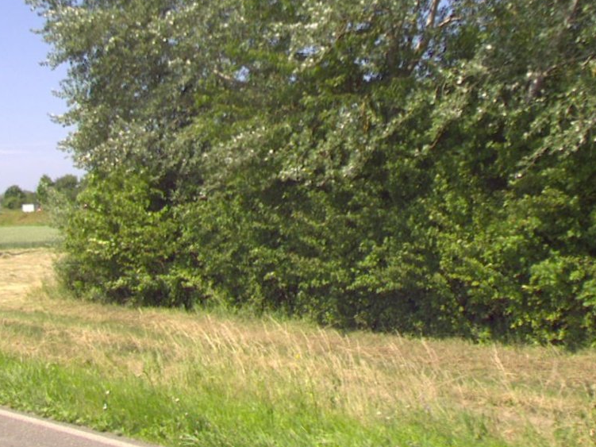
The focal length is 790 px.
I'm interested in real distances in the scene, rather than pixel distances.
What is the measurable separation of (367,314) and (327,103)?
4002 mm

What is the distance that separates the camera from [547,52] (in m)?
14.3

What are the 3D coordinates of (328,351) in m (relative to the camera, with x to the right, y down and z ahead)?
(0.52, 2.23, 14.41)

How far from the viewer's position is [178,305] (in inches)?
796

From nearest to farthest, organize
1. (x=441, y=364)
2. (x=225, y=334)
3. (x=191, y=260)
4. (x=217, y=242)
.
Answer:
(x=441, y=364) < (x=225, y=334) < (x=217, y=242) < (x=191, y=260)

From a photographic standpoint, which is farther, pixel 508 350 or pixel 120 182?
pixel 120 182

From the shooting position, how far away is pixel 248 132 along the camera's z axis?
15.8 metres

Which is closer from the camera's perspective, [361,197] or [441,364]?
[441,364]

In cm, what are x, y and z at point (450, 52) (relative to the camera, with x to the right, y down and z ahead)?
(273, -306, 1494)

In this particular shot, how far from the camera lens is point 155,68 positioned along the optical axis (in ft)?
66.5

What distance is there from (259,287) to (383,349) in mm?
4244

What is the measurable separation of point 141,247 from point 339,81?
7.94m

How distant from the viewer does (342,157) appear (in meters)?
15.6

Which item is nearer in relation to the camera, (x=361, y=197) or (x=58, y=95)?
(x=361, y=197)

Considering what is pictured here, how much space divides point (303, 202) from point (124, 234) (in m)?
5.15

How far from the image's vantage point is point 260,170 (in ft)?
58.6

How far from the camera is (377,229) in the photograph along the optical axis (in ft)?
49.1

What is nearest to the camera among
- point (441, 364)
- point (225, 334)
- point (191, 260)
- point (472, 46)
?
point (441, 364)

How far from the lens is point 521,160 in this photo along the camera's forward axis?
1345 centimetres

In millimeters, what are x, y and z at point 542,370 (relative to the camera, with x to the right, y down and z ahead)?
(3627, 2147, 12506)

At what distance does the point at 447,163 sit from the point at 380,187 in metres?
1.30

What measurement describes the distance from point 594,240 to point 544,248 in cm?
79

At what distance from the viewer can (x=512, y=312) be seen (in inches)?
562
